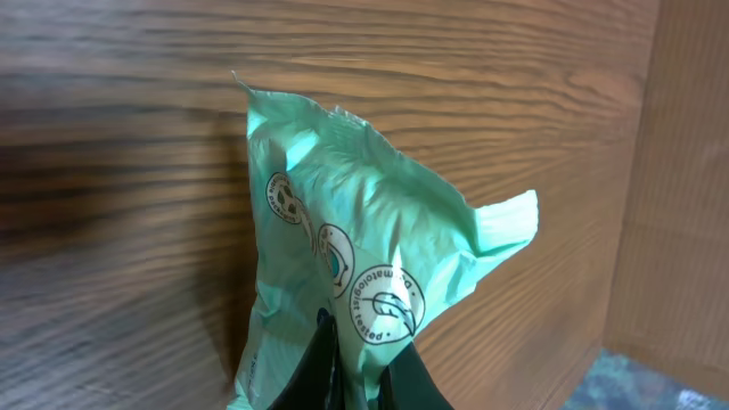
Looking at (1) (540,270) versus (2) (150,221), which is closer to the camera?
(2) (150,221)

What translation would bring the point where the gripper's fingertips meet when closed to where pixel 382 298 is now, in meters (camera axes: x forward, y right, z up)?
(-0.027, 0.004, 0.017)

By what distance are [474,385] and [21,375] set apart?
30.1 centimetres

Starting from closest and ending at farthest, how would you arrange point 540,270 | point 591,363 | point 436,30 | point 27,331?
point 27,331, point 436,30, point 540,270, point 591,363

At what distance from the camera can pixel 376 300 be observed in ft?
0.22

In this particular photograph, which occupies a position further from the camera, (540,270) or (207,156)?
(540,270)

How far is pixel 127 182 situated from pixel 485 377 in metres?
0.32

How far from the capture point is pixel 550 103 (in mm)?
314

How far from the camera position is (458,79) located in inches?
8.63

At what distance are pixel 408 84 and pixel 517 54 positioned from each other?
121 millimetres

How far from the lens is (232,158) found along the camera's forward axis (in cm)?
13.5

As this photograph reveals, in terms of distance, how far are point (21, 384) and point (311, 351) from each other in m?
0.10

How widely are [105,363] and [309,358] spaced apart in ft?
0.30

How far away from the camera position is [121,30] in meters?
0.11

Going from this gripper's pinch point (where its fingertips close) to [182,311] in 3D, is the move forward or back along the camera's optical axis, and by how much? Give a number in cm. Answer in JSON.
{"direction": "forward", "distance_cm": 3.8}

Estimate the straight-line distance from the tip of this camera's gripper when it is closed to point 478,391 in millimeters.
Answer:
276

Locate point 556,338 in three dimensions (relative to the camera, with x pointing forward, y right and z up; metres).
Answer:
(0.440, 0.234, -0.162)

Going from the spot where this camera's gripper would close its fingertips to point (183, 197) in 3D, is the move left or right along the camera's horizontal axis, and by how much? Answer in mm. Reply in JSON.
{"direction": "left", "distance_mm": 60}

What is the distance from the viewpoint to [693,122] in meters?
0.45

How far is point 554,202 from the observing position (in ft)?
1.17

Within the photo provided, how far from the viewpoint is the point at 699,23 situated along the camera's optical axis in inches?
16.98

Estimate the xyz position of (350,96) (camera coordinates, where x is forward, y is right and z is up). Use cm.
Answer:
(16.7, -0.5, 4.8)

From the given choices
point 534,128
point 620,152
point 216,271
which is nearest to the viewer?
point 216,271

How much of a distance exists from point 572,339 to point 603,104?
30.6cm

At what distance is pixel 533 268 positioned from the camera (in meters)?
0.35

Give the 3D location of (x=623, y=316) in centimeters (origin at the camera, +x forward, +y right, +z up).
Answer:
(54.1, 38.8, -16.7)

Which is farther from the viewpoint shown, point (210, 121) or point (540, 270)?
point (540, 270)
